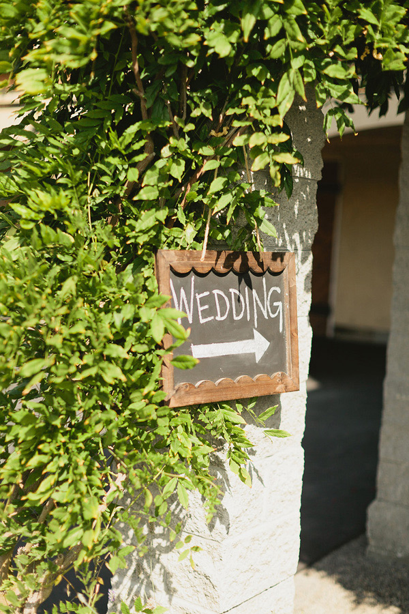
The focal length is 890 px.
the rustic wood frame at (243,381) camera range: 2.37 m.
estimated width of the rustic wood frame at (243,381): 0.39 m.
